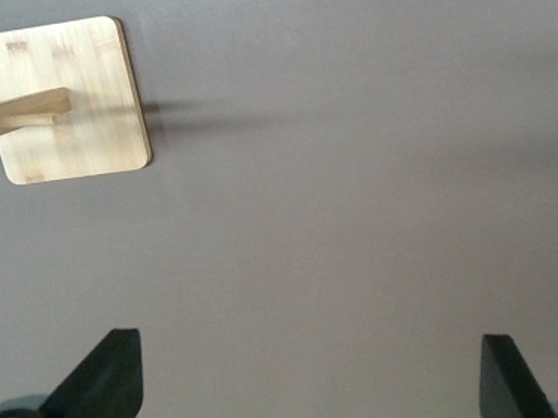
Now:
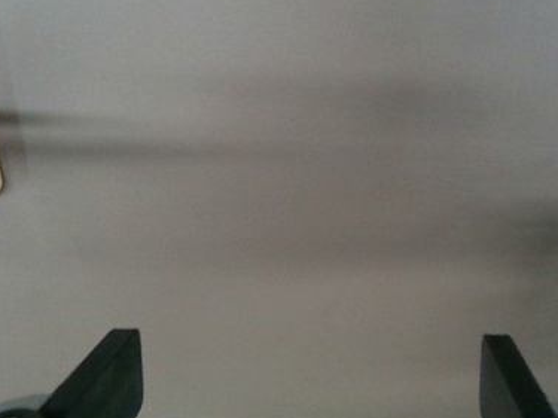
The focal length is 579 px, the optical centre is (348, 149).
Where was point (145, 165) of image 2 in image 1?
[242, 133]
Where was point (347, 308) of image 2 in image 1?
[411, 247]
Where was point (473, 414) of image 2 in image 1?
[551, 357]
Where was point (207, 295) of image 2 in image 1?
[297, 238]
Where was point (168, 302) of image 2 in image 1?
[269, 245]
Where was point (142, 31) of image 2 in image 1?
[231, 35]
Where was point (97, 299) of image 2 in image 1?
[218, 244]
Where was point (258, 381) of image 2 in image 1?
[347, 317]
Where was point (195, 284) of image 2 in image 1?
[287, 229]
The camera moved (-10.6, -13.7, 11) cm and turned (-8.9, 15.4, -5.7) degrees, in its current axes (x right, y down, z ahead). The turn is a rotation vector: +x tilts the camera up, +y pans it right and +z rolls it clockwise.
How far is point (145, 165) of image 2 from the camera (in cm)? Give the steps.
Match in image 1: (242, 133)
Lens distortion: small
With the camera's turn undone = (242, 133) rotated by (8.9, -15.4, 5.7) degrees = (72, 16)
Disparity in y = 16 - 165 = -149 px
Pixels from centre = 16 - 149 = -133 px
Depth = (focal length × move down - pixels from centre × move ahead) / disparity = (579 × (-13.7) - (-133) × 11) / (-149) = (-7932.3 - (-1463)) / (-149) = -6469.3 / (-149) = 43.4 cm
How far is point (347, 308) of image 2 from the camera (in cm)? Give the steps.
Match in image 1: (411, 247)
Lens distortion: small
With the camera's turn undone = (411, 247) rotated by (8.9, -15.4, 5.7) degrees = (249, 154)
Disparity in y = 154 - 308 = -154 px
Pixels from centre = 154 - 149 = 5 px
Depth = (focal length × move down - pixels from centre × move ahead) / disparity = (579 × (-13.7) - 5 × 11) / (-154) = (-7932.3 - 55) / (-154) = -7987.3 / (-154) = 51.9 cm
